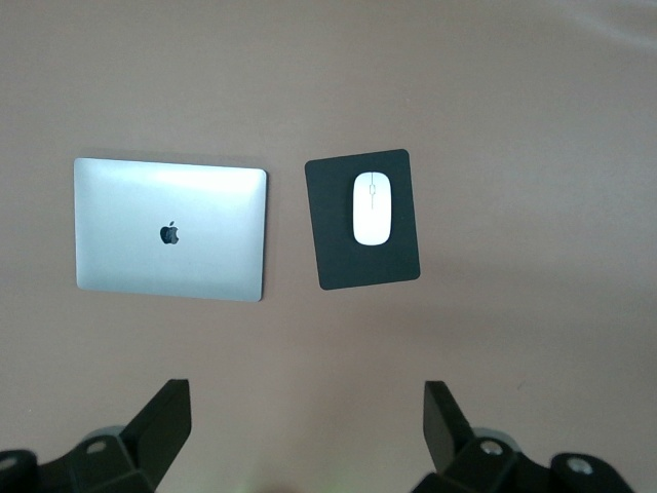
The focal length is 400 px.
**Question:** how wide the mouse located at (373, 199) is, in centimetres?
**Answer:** 5.9 centimetres

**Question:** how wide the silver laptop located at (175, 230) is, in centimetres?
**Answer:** 21.0 centimetres

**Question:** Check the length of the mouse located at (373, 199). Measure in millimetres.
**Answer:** 114 millimetres

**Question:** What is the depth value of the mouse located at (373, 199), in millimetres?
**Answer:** 618 millimetres

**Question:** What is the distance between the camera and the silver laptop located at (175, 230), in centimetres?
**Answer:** 63.2 centimetres

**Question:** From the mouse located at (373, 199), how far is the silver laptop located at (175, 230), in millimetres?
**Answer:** 317 millimetres

